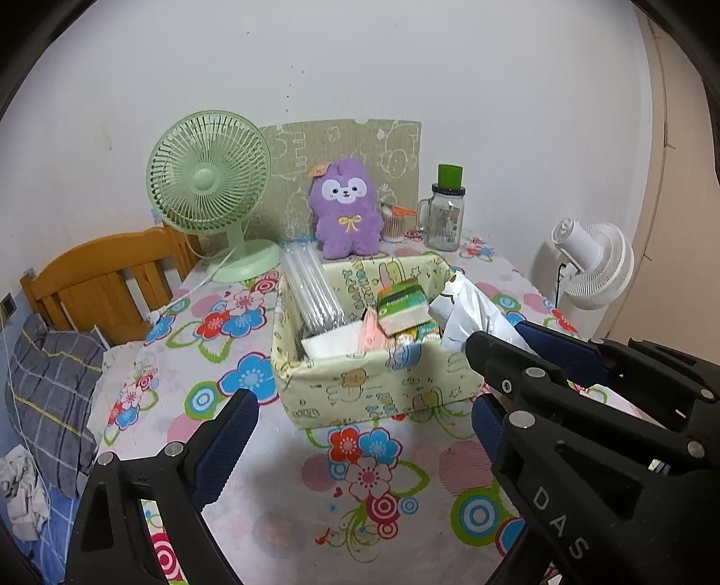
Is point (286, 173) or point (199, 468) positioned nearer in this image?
point (199, 468)

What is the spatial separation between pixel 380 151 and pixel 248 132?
323mm

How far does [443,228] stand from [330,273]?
33.4 centimetres

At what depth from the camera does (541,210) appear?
26.96 inches

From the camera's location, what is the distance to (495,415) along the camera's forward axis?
0.260 feet

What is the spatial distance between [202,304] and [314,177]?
1.130 ft

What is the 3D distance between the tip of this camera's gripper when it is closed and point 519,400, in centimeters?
7.6

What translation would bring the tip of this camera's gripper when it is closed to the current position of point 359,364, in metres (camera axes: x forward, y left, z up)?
(0.069, 0.003, -0.001)

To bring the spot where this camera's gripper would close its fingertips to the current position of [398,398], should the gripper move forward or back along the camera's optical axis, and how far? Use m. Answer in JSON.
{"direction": "forward", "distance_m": 0.110}

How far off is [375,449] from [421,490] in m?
0.060

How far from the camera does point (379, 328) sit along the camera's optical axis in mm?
293

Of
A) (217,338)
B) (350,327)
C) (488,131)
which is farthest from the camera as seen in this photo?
(488,131)

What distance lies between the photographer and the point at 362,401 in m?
0.233

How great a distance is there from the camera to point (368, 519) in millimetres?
183

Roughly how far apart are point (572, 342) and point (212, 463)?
146 millimetres

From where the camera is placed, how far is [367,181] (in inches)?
21.10

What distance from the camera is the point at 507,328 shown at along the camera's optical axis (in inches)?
4.79

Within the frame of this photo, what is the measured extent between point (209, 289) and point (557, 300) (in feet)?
2.982

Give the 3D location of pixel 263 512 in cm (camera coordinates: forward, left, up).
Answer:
(18.3, 8.6, -17.1)

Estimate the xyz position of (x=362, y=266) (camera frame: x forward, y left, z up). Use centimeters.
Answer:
(32.2, 0.1, 5.7)

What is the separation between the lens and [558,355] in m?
0.103

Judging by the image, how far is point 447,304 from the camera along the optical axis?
13.2 cm

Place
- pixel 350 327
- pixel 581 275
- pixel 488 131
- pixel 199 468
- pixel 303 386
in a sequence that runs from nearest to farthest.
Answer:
pixel 199 468 < pixel 303 386 < pixel 350 327 < pixel 488 131 < pixel 581 275

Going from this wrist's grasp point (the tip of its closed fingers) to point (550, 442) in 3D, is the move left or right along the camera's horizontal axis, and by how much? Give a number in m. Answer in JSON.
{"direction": "right", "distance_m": 0.042}

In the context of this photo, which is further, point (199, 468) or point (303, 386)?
point (303, 386)

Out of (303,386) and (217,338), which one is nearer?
(303,386)

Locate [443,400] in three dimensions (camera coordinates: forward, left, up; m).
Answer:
(0.260, -0.081, -0.086)
